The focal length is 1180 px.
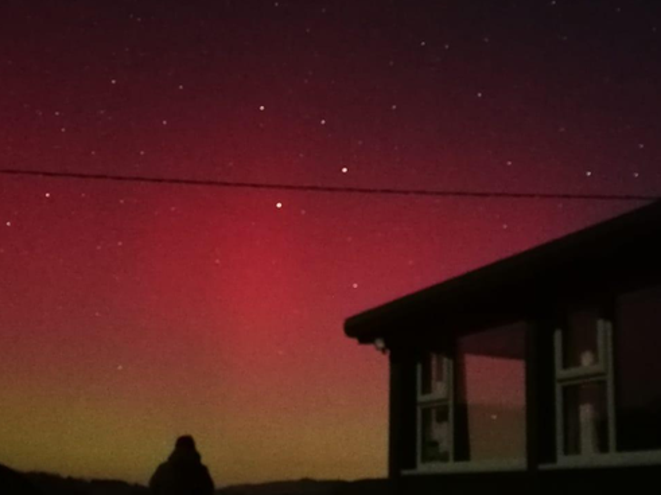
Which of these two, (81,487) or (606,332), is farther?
(81,487)

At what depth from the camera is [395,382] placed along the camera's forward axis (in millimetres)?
13286

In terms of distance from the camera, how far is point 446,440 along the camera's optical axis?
40.1 feet

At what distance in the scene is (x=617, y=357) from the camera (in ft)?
31.8

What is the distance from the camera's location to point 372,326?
13017 mm

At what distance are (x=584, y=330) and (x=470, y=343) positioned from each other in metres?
2.02

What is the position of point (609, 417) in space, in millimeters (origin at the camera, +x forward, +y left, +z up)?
(9445, -2209, -1348)

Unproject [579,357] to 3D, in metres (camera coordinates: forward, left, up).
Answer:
(10.13, -2.12, -0.93)

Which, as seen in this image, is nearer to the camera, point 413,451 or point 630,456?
point 630,456

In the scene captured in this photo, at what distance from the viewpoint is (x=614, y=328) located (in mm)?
9597

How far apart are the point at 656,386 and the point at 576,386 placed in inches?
28.4

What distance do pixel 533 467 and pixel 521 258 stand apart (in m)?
1.86

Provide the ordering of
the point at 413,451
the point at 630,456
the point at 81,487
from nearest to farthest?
the point at 630,456 < the point at 413,451 < the point at 81,487

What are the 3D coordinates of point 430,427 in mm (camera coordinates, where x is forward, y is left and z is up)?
(12705, -1065, -1921)

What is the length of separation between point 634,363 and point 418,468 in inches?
123

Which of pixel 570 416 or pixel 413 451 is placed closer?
pixel 570 416

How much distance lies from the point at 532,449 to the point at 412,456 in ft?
9.28

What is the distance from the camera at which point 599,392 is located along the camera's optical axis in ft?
32.6

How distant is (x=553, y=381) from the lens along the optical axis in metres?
10.3

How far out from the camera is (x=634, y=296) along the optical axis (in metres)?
9.52

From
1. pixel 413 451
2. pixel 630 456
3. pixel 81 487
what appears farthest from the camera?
pixel 81 487

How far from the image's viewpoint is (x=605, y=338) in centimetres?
954

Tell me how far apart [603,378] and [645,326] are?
0.90 meters
